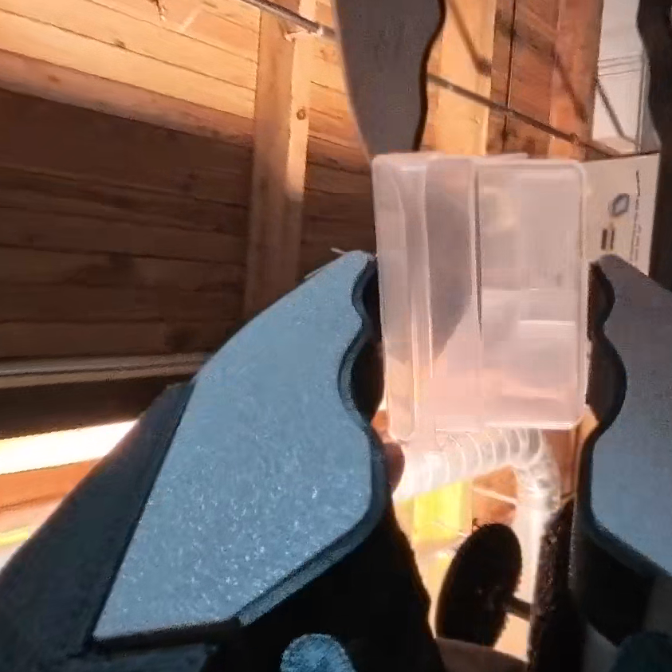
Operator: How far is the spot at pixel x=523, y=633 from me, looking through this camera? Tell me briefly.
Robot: It's 148.2 inches away.
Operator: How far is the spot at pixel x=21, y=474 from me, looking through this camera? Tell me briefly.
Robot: It's 103.9 inches away.
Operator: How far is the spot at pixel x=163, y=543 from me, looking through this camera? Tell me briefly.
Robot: It's 3.0 inches away.
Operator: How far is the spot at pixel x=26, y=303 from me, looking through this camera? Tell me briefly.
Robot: It's 101.8 inches away.
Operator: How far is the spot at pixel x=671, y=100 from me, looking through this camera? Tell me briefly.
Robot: It's 6.0 inches away.
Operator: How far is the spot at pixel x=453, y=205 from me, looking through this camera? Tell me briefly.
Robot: It's 4.6 inches away.
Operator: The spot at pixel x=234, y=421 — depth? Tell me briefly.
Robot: 3.6 inches.
